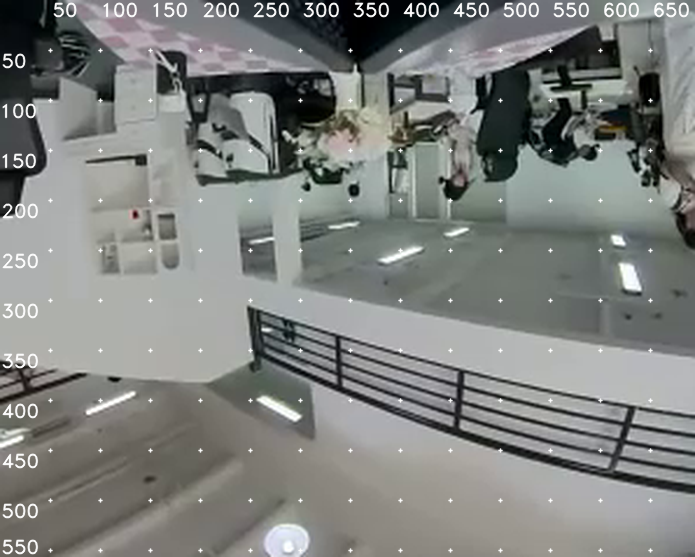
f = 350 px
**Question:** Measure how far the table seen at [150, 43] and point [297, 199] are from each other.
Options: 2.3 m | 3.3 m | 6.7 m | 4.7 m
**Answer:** 3.3 m

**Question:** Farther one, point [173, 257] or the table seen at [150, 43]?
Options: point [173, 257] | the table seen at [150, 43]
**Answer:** point [173, 257]

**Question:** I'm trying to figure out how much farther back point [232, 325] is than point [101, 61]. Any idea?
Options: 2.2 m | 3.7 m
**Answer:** 2.2 m

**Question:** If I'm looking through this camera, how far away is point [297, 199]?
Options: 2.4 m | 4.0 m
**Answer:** 4.0 m

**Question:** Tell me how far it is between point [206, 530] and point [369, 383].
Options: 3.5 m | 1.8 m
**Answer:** 3.5 m

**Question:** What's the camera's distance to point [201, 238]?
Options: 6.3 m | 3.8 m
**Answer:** 3.8 m

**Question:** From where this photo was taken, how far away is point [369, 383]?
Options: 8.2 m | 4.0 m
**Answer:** 4.0 m

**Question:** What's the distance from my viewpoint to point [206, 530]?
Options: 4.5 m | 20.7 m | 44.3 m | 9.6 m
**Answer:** 4.5 m

